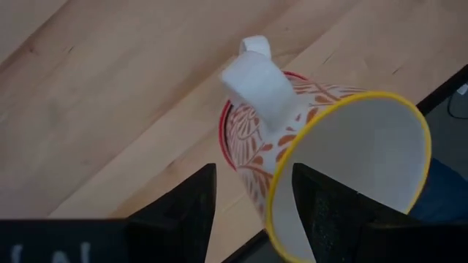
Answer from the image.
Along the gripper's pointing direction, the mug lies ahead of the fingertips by 24 mm.
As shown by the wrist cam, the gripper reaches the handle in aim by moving up.
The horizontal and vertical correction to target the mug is 71 mm right and 4 mm up.
